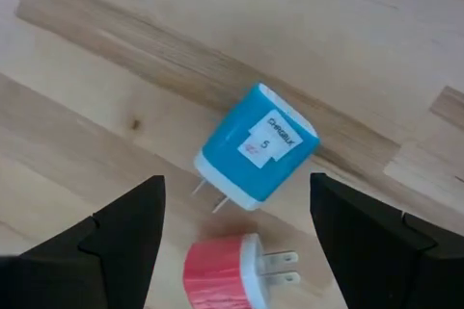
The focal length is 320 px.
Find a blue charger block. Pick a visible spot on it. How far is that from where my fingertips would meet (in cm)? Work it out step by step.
Where the fingertips would meet: pixel (245, 191), depth ≈ 10.9 cm
Blue charger block: pixel (264, 140), depth ≈ 11.5 cm
Forward = object depth − fingertip depth = 11.5 − 10.9 = 0.6 cm
Right of the fingertips ≈ 0.8 cm
Down from the fingertips ≈ -1.8 cm
Total distance = √(forward² + right² + down²) = √(0.6² + 0.8² + (-1.8)²) = 2.1 cm
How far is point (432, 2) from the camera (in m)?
0.12
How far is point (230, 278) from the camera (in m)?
0.14
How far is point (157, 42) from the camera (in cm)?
14.1
